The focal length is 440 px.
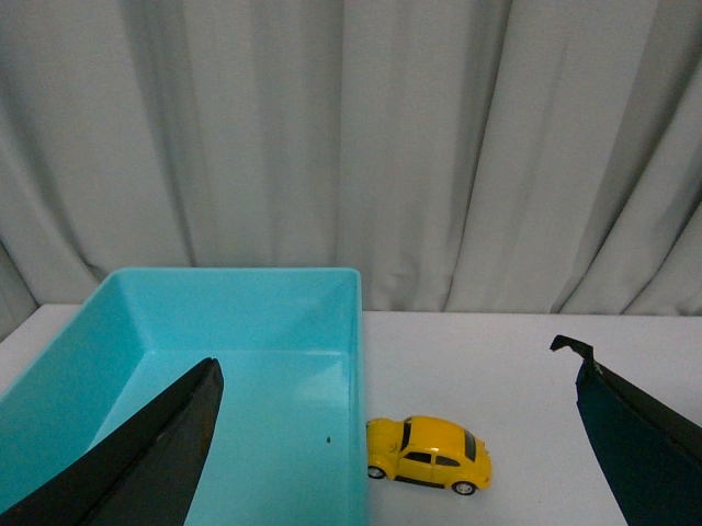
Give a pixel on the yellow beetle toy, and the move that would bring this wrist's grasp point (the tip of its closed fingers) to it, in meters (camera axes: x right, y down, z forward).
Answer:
[428,454], offset (0.050, 0.119, 0.230)

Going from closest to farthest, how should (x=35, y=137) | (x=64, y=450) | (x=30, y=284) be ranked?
(x=64, y=450) < (x=35, y=137) < (x=30, y=284)

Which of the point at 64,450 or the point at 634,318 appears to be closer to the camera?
the point at 64,450

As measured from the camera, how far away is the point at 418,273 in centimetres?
49.7

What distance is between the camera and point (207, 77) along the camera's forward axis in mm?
377

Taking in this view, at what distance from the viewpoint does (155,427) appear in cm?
7.4

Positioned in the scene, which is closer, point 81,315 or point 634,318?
point 81,315

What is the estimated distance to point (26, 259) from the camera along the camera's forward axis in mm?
490

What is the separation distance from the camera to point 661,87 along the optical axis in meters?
0.385

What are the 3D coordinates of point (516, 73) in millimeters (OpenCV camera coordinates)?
(138, -163, 362)

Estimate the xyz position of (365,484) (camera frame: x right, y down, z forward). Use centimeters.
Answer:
(0.8, 11.6, 23.4)

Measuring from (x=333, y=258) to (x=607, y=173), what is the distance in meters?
0.289

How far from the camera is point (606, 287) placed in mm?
507

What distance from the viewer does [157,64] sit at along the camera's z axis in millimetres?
378

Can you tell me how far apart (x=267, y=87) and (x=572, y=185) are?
30.0cm

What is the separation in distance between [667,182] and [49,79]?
57.7 cm

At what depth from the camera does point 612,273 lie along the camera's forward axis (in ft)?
1.614

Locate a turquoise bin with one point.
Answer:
[275,318]

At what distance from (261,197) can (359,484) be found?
0.938ft
